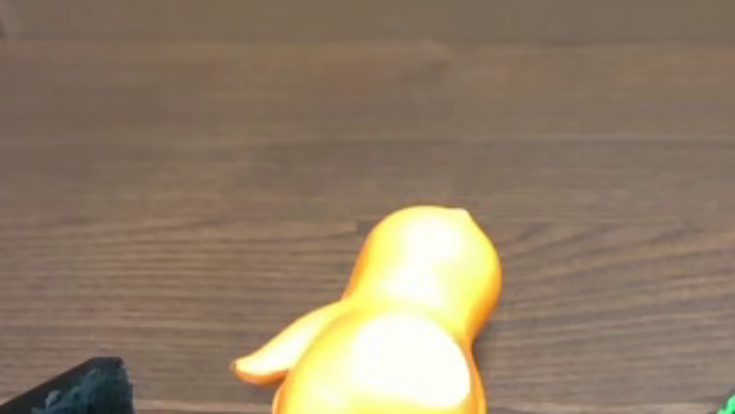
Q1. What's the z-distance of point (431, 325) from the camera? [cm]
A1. 24.6 cm or so.

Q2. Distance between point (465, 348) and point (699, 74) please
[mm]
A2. Approximately 361 mm.

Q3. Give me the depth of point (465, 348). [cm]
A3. Point (465, 348) sits about 25.9 cm away.

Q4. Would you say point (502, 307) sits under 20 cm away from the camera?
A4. No

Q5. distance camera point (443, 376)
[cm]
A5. The depth is 23.4 cm.

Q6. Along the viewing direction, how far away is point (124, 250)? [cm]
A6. 41.0 cm or so.

